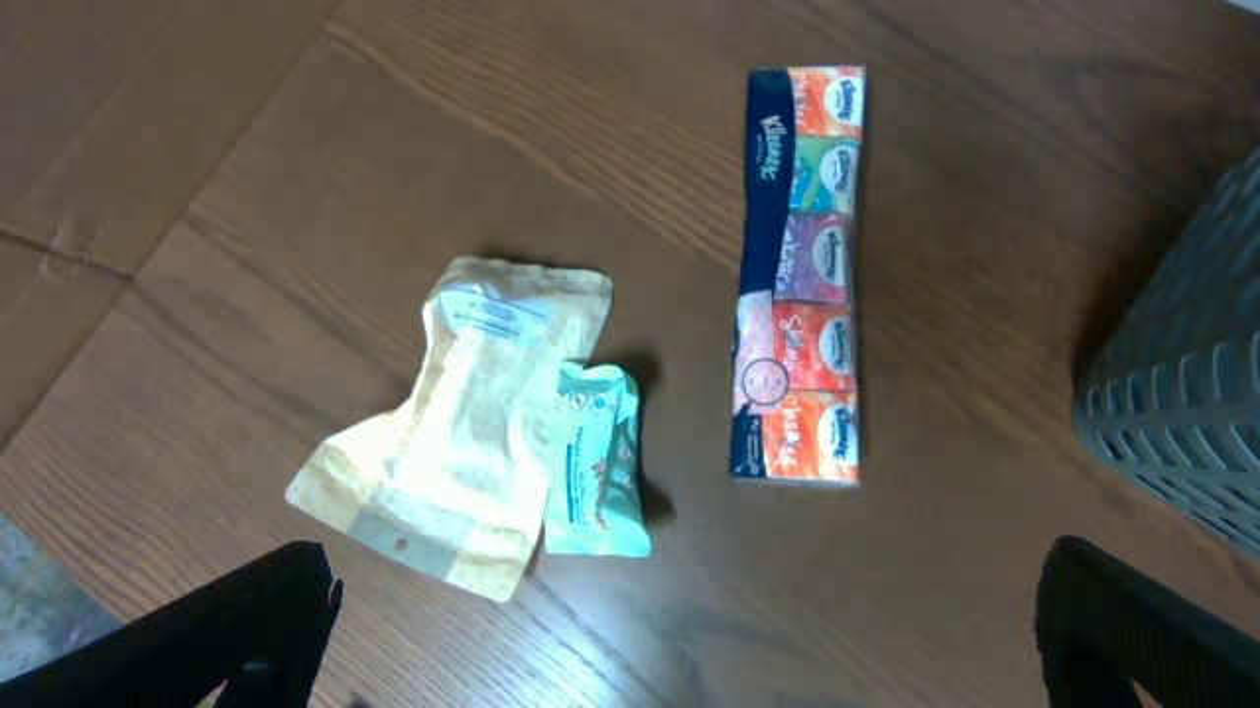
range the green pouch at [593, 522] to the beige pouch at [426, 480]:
11.7 cm
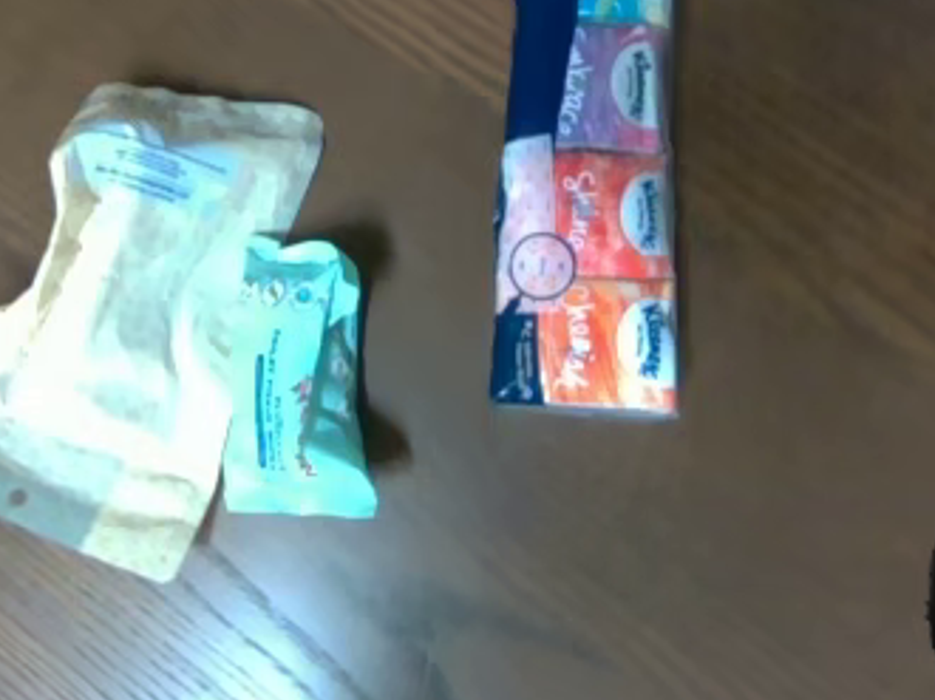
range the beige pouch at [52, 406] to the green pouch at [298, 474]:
12.1 cm
